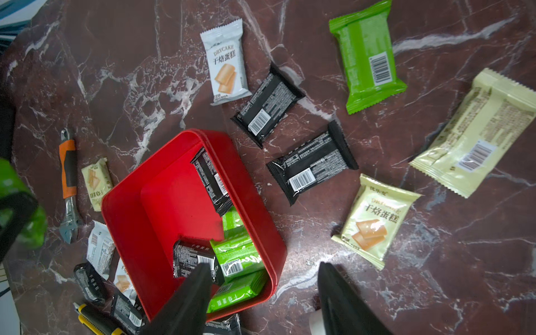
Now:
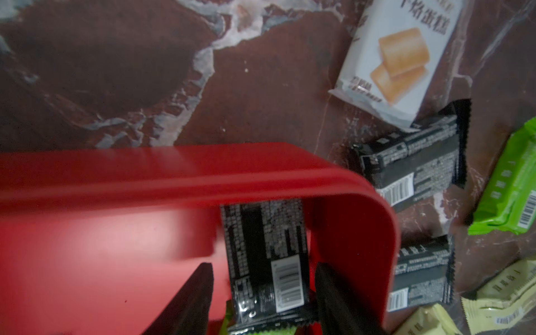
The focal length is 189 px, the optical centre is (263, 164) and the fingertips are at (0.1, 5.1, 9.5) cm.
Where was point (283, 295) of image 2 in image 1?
[222, 188]
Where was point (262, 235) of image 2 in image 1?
[207, 165]
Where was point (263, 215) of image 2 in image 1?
[203, 157]
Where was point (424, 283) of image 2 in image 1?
[321, 160]
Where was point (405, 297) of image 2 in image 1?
[311, 174]
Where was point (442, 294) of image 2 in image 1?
[343, 163]
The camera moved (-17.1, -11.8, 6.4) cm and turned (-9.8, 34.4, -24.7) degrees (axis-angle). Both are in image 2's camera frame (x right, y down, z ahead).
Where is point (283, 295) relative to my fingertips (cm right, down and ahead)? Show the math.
Match in image 1: (222, 188)
Lens distortion: small
Corrected for the turn = (222, 188) rotated by (9.8, -34.4, 24.7) degrees = (65, 99)
Shift in x = 65 - 283 = -218 px
Pixels from centre = 65 - 263 = -198 px
Depth = (focal length * move right - pixels from centre * move ahead) / shift = (189 * (-17.1) - (-198) * 6.4) / (-218) = (-3231.9 - (-1267.2)) / (-218) = -1964.7 / (-218) = 9.0 cm
Right of the camera ~ 1.0 cm
Down from the camera ~ 5.8 cm
From the fingertips = (right, down, depth) - fingertips = (1.0, 5.8, 9.0) - (0.1, 5.1, 9.5) = (0.9, 0.7, -0.5) cm
Between the fingers? yes
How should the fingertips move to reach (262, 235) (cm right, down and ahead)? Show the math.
Match in image 1: (207, 165)
Lens distortion: small
Corrected for the turn = (207, 165) rotated by (9.8, -34.4, 24.7) degrees = (48, 54)
Shift in x = 48 - 262 = -214 px
Pixels from centre = 48 - 263 = -215 px
Depth = (focal length * move right - pixels from centre * move ahead) / shift = (189 * (-17.1) - (-215) * 6.4) / (-214) = (-3231.9 - (-1376)) / (-214) = -1855.9 / (-214) = 8.7 cm
Right of the camera ~ 0.0 cm
Down from the camera ~ 3.0 cm
From the fingertips = (right, down, depth) - fingertips = (0.0, 3.0, 8.7) - (0.1, 5.1, 9.5) = (-0.1, -2.1, -0.8) cm
Between the fingers? no
